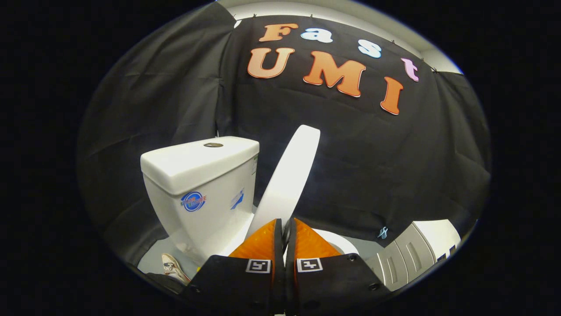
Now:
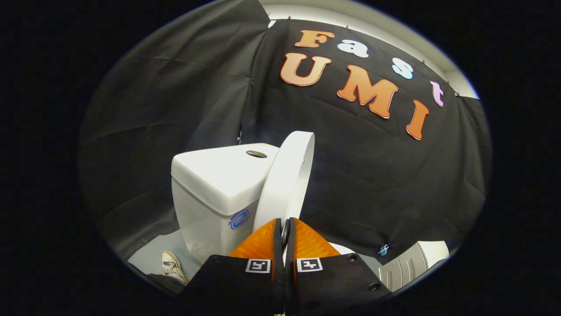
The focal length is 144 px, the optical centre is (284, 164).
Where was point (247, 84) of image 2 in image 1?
[217, 85]
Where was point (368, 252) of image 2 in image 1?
[367, 236]
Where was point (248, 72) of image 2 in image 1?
[216, 73]
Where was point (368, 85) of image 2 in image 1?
[334, 68]
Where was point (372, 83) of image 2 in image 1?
[338, 65]
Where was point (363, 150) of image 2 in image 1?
[338, 132]
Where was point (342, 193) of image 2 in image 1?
[326, 177]
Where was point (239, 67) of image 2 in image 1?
[207, 70]
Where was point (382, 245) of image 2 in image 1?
[380, 227]
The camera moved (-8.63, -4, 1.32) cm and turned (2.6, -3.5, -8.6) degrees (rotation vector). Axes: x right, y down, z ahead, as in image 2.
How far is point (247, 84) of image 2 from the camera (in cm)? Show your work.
In image 1: (217, 85)
Lens distortion: too large to triangulate
Depth ≈ 102.3 cm
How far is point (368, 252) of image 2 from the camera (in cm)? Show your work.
In image 1: (367, 236)
Lens distortion: too large to triangulate
Depth ≈ 95.1 cm
